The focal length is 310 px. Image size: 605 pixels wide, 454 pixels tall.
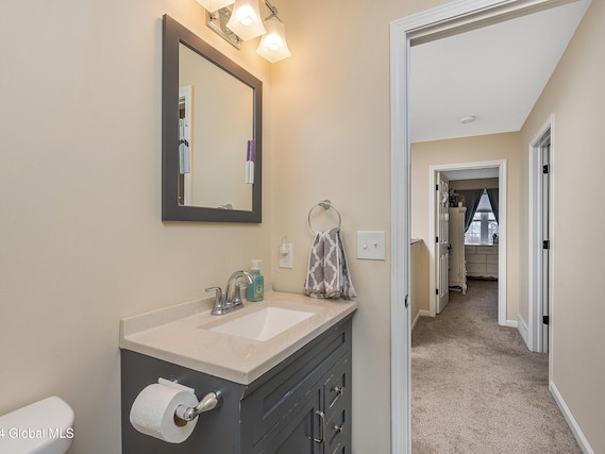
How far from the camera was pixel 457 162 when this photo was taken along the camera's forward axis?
155 inches

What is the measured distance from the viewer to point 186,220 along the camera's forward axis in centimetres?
115

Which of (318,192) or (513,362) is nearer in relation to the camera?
(318,192)

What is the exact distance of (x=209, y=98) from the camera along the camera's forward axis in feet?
4.20

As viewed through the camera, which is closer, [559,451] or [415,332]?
[559,451]

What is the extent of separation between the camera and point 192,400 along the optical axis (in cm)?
75

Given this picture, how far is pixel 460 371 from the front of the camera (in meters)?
2.54

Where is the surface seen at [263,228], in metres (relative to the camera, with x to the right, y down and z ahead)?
(-0.20, 0.01, 1.57)

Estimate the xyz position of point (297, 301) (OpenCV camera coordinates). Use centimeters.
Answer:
(-2, 33, 137)

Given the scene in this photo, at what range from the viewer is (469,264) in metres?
7.13

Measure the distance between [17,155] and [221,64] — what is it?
84cm

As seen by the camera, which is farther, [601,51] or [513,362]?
[513,362]

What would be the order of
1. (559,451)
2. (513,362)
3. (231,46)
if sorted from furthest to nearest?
(513,362) > (559,451) > (231,46)

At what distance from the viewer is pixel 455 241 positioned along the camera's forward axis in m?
5.69

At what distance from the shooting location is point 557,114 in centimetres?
214

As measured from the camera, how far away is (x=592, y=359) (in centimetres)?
155

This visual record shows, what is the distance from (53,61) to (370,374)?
1530 mm

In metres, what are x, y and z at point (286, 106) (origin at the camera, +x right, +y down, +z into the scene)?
(-0.08, -0.62, 1.57)

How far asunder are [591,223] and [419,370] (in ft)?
5.45

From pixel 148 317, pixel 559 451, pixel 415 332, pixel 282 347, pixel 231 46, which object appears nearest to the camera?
pixel 282 347

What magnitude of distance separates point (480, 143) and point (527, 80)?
1468 millimetres

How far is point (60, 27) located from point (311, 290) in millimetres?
1217

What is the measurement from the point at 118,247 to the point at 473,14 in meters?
1.53
